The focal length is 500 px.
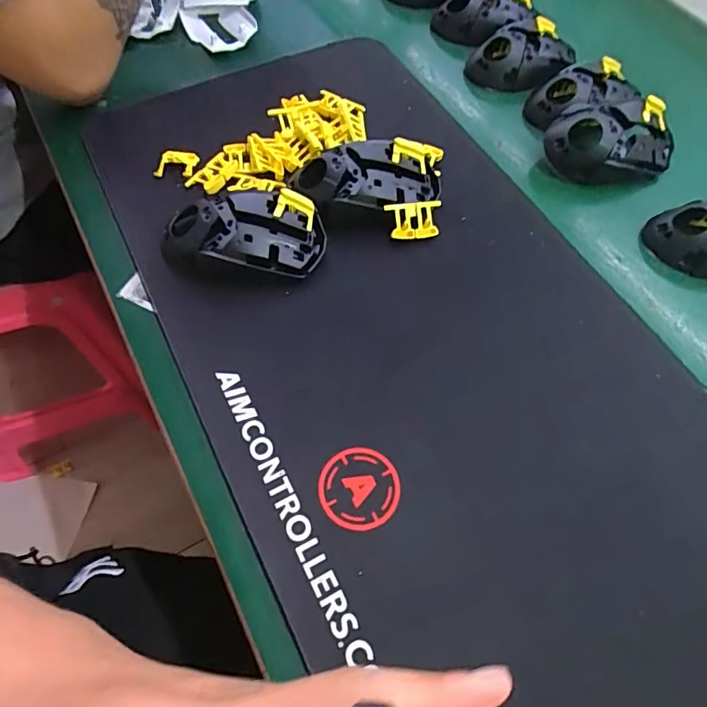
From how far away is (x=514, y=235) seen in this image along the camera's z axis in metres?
0.391

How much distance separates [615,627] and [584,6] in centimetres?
95.6

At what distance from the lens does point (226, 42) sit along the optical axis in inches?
19.78

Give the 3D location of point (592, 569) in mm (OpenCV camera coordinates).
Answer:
(157, 141, 331)

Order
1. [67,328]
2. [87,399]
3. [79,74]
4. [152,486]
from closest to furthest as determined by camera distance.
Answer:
[79,74] → [67,328] → [87,399] → [152,486]

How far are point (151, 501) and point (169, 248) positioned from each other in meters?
0.799

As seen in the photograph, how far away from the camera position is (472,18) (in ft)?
1.723

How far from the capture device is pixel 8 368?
1.098 metres

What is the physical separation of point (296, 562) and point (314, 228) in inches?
9.06

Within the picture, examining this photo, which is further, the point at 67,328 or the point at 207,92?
the point at 67,328

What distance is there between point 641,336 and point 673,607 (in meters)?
0.172

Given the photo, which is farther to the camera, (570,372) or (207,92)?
(207,92)

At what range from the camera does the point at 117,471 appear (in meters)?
1.026

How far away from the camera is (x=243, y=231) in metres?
0.351

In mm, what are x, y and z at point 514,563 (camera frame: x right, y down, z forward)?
(108, 140, 337)

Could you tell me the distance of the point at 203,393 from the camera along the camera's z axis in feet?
1.069

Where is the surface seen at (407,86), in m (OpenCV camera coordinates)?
(0.053, -0.261, 0.493)

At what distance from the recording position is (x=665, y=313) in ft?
1.244

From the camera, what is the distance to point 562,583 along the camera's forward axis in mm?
332

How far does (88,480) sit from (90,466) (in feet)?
0.094

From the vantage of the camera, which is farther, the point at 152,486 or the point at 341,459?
the point at 152,486

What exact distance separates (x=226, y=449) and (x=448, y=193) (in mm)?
261

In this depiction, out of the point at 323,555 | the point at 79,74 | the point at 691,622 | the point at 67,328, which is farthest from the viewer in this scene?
the point at 67,328
